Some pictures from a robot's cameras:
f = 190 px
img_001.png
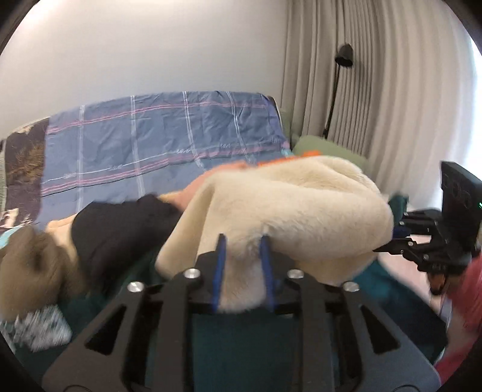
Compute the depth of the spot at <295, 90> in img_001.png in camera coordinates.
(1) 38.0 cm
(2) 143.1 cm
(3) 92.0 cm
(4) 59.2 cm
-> 2
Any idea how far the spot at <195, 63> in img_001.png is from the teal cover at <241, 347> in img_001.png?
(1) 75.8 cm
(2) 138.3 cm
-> 2
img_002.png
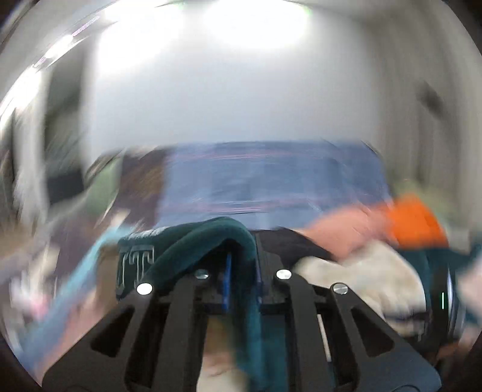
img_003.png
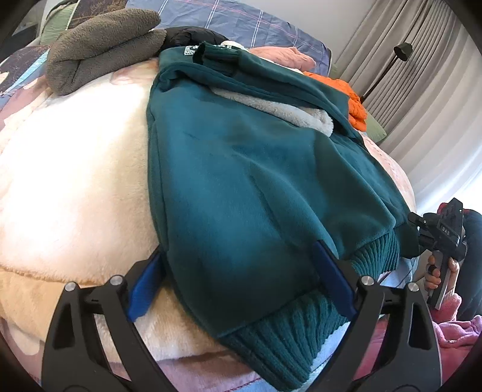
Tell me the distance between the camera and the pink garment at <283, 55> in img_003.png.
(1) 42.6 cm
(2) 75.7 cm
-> 1
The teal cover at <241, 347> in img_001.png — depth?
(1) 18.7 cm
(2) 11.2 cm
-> 1
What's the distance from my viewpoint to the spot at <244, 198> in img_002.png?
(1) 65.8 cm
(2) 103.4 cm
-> 2
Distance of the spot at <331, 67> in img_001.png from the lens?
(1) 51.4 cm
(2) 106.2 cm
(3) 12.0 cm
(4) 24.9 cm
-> 2
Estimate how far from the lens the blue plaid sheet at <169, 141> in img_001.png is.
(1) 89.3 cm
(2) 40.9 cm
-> 1
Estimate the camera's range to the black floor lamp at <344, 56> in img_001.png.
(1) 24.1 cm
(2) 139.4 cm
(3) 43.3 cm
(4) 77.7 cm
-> 4
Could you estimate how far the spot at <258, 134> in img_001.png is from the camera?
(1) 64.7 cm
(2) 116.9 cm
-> 2
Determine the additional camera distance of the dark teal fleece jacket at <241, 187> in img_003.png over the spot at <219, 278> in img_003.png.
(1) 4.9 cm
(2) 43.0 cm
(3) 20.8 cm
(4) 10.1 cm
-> 1
